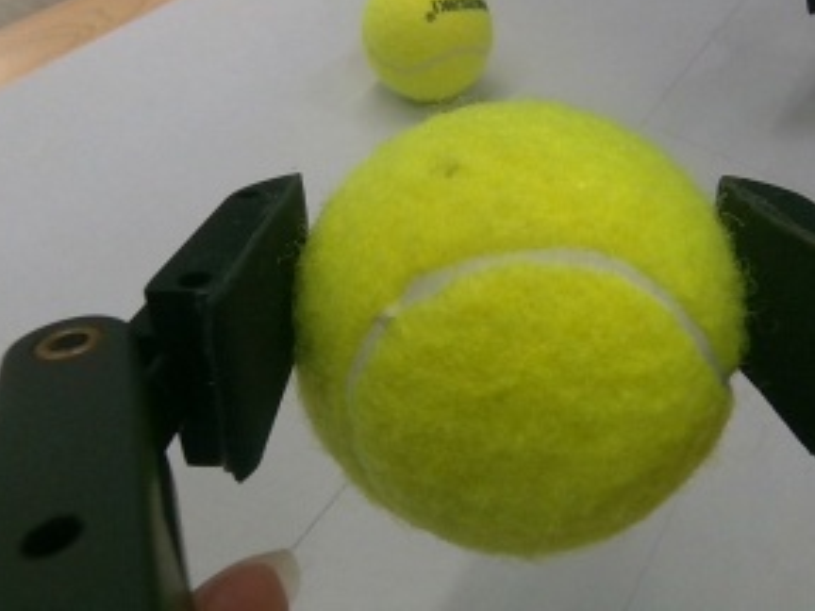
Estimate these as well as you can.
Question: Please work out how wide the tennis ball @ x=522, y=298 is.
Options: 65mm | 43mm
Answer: 65mm

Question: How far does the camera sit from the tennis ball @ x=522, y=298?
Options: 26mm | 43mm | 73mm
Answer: 73mm

